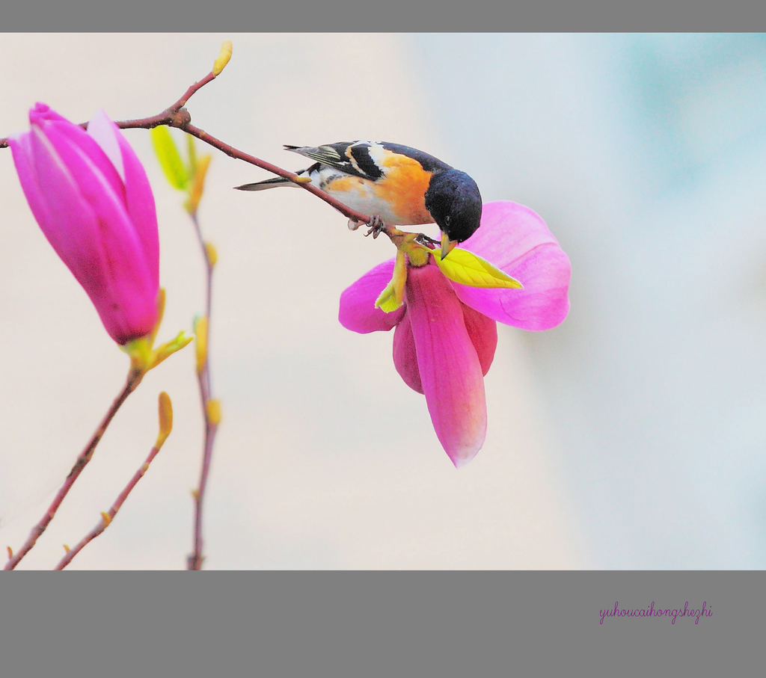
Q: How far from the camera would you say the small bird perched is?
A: approximately 0.531 m
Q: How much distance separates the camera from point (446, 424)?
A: approximately 0.476 m
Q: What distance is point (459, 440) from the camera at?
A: approximately 0.477 m
